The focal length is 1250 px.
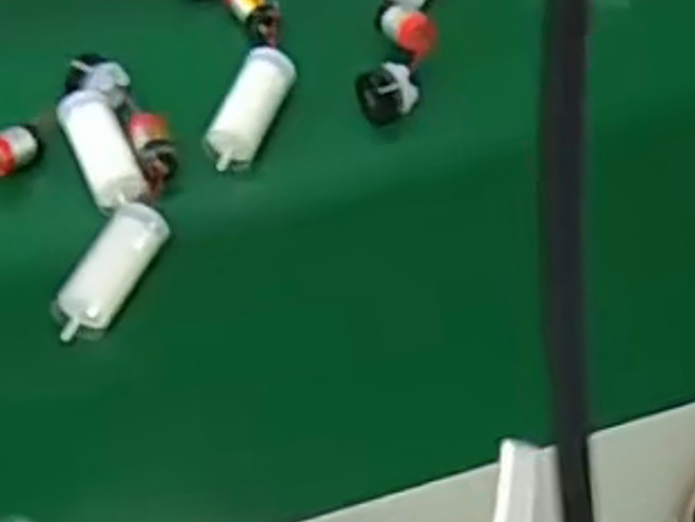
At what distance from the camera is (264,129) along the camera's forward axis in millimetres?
517

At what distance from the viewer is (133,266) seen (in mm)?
471

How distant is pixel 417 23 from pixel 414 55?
1.4 centimetres

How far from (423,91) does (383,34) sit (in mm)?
30

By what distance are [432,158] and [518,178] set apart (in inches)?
1.51

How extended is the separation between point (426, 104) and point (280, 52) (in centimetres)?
6.6

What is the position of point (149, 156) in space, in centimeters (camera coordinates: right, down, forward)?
(-7.8, -4.1, 49.9)

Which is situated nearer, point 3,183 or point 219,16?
point 3,183

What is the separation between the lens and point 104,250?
0.469 metres

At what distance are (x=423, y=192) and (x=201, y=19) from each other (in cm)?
13.8

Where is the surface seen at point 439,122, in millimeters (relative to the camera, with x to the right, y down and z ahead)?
(39, -59, 536)

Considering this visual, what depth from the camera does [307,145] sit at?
527mm

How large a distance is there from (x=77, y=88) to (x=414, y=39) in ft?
0.468

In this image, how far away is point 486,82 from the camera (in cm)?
54.9

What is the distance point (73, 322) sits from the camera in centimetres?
45.8

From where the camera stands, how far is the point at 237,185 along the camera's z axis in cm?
51.7

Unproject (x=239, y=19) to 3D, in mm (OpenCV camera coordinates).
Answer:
(-48, -108, 567)

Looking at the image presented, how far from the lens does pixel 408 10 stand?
54.1 cm

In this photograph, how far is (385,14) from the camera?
0.546 m
